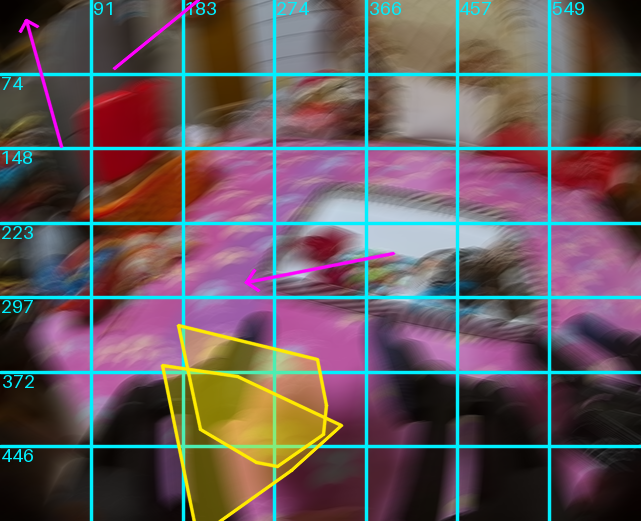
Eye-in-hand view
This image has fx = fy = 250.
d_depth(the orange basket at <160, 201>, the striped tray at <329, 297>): 5.4 inches
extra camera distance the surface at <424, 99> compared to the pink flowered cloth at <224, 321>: 20.3 inches
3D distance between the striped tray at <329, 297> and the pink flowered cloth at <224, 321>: 4.9 inches
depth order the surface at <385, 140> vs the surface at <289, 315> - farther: the surface at <385, 140>
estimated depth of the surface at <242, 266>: 13.1 inches
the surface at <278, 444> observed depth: 6.5 inches
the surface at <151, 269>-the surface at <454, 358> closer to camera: the surface at <454, 358>
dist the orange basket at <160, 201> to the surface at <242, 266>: 9.1 inches
